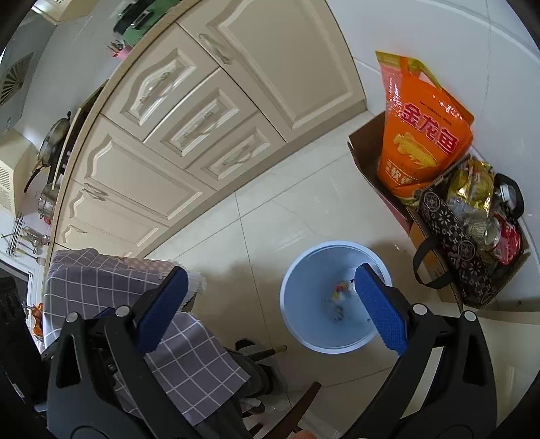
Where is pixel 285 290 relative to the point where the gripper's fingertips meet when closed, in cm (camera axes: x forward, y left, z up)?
(32.7, -3.0, -15.2)

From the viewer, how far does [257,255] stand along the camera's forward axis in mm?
857

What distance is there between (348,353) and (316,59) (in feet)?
3.29

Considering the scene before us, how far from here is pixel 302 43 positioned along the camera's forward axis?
1.717ft

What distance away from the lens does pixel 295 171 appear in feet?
3.01

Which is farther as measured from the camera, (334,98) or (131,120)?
(334,98)

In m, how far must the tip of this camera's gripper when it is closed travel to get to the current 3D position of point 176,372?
0.27

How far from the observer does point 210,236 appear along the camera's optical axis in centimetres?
104.5

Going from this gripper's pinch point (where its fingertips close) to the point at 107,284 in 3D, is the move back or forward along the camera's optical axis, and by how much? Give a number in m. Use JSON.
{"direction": "forward", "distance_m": 0.152}

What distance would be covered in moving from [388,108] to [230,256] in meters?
0.85

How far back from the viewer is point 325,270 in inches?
21.90

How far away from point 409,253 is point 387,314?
24.92 inches

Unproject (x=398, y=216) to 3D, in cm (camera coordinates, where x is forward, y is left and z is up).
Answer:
(55.6, -39.2, -2.4)

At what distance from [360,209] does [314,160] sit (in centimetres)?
31.0

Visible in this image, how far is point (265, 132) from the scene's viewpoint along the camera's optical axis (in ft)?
2.65

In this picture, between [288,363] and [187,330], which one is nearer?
[187,330]

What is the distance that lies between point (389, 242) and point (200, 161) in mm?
796

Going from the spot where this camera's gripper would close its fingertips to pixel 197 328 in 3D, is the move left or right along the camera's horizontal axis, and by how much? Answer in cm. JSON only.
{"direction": "left", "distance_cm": 11.5}

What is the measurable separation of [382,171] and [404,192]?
9.6cm

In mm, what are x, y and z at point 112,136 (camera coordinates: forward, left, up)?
(589, 605, 276)

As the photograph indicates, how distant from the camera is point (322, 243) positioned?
45.0cm

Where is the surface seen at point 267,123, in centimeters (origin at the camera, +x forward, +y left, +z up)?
(77.1, 1.5, 33.8)

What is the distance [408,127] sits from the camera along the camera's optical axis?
40.5 centimetres

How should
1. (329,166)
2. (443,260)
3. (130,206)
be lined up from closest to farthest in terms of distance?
(443,260)
(329,166)
(130,206)

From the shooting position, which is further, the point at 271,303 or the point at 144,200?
the point at 144,200

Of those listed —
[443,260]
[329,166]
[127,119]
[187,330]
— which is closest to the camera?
[187,330]

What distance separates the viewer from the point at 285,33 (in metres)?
0.49
